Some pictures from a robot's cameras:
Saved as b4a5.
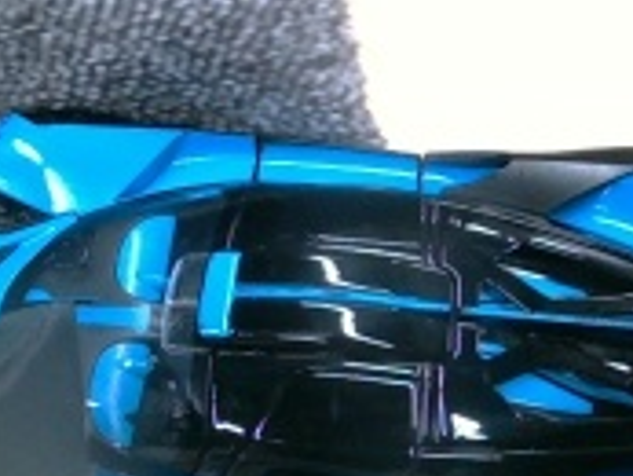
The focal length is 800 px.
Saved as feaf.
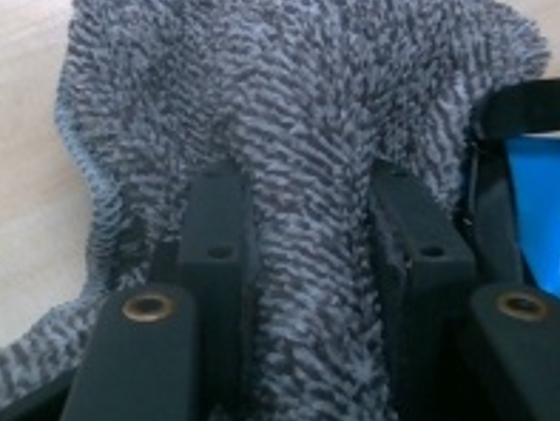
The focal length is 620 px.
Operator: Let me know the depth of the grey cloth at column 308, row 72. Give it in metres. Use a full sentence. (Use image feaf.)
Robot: The grey cloth at column 308, row 72 appears at a camera distance of 0.087 m.
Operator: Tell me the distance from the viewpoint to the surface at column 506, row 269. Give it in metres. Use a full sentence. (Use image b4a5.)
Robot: The distance from the camera to the surface at column 506, row 269 is 0.101 m.
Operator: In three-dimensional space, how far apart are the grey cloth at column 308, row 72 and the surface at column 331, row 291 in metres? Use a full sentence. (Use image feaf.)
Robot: As the crow flies, the grey cloth at column 308, row 72 to the surface at column 331, row 291 is 0.031 m.
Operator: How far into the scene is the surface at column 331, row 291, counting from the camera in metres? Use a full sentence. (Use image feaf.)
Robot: Along the camera's viewing axis, the surface at column 331, row 291 is 0.080 m out.
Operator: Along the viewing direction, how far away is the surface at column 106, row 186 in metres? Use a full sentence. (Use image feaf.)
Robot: From the lens, the surface at column 106, row 186 is about 0.090 m away.
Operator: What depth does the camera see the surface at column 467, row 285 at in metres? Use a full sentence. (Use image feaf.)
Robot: The surface at column 467, row 285 has a depth from the camera of 0.073 m.
